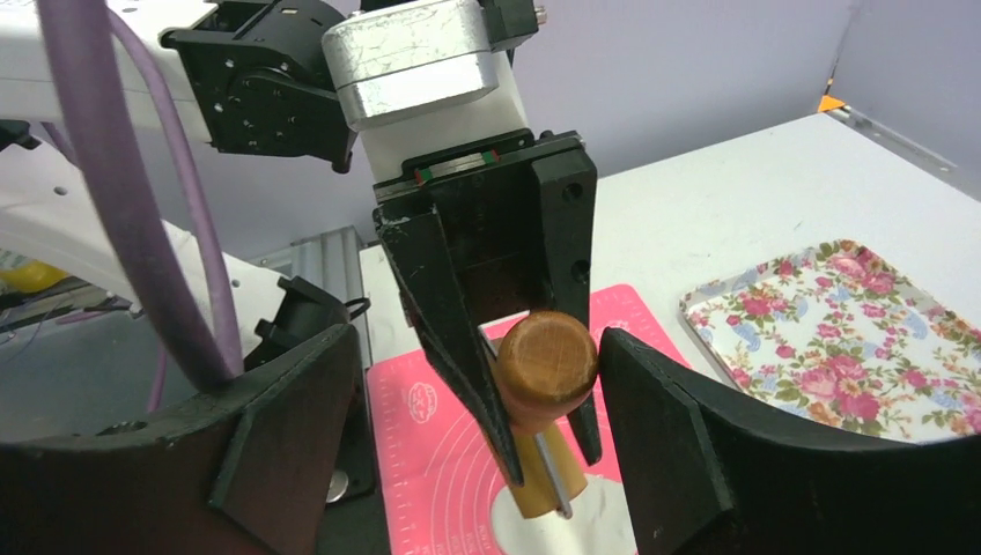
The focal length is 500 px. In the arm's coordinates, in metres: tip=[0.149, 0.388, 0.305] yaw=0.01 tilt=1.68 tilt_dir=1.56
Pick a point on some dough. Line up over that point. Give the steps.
Dough: at (594, 532)
Going straight down, the gripper lands at: (506, 443)
Gap right in the picture ≈ 0.036 m
Gap up in the picture ≈ 0.046 m, after correcting for the viewing angle (in raw pixels, the point is below the landing spot)
Picture right, in the arm's axes = (cos(yaw), sin(yaw)) = (cos(0.01), sin(0.01)) = (1.000, 0.010)
Picture up, in the arm's axes = (-sin(yaw), cos(yaw)) = (-0.010, 1.000)
Move = gap right × picture right + gap up × picture up = 0.036 × (1.000, 0.010) + 0.046 × (-0.010, 1.000) = (0.036, 0.046) m
Target = tip + move = (0.149, 0.388) + (0.036, 0.046) = (0.185, 0.434) m
Distance to move = √(0.036² + 0.046²) = 0.058 m
Lined up before moving (within 0.02 m)? 0.058 ≥ 0.02, so no
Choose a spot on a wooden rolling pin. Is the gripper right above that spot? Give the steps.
Wooden rolling pin: at (543, 369)
Going straight down, the gripper lands at: (506, 443)
Gap right in the picture ≈ 0.019 m
Gap up in the picture ≈ -0.017 m, after correcting for the viewing angle (in raw pixels, the point is above the landing spot)
Picture right, in the arm's axes = (cos(yaw), sin(yaw)) = (cos(0.01), sin(0.01)) = (1.000, 0.010)
Picture up, in the arm's axes = (-sin(yaw), cos(yaw)) = (-0.010, 1.000)
Move = gap right × picture right + gap up × picture up = 0.019 × (1.000, 0.010) + (-0.017) × (-0.010, 1.000) = (0.019, -0.017) m
Target = tip + move = (0.149, 0.388) + (0.019, -0.017) = (0.168, 0.371) m
Distance to move = √(0.019² + (-0.017)²) = 0.025 m
Lined up (within 0.02 m)? 0.025 ≥ 0.02, so no
